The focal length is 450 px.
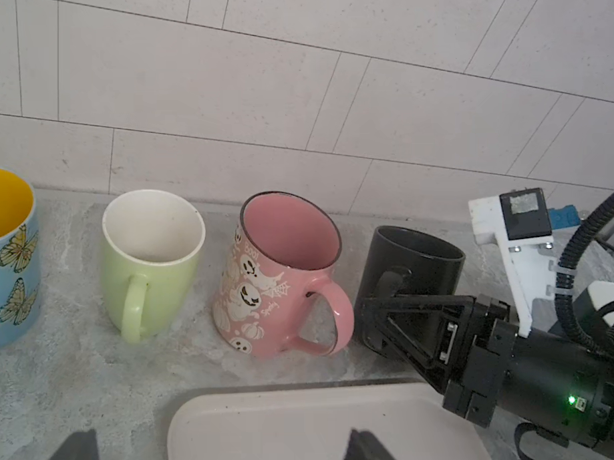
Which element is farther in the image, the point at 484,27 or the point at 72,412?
the point at 484,27

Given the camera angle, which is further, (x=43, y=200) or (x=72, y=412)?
(x=43, y=200)

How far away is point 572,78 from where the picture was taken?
2.044 feet

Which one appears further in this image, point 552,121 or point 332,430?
point 552,121

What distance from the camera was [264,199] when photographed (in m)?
0.39

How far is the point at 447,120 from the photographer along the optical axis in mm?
611

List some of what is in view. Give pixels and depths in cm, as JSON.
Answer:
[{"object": "black mug", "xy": [419, 264], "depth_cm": 41.3}]

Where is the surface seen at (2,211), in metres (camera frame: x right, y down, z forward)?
(-0.245, -0.013, 0.319)

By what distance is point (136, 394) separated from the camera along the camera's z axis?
352 mm

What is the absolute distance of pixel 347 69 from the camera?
517mm

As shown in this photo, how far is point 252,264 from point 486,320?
168mm

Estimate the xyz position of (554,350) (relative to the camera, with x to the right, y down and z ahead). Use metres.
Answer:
(0.153, 0.070, 0.330)

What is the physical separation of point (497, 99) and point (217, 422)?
0.49m

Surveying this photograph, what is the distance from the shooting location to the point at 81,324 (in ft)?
1.22

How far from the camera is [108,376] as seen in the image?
0.35 m

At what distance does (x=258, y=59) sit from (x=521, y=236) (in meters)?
0.30

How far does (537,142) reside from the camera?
68.1 cm

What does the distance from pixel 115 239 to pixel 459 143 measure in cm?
47.6
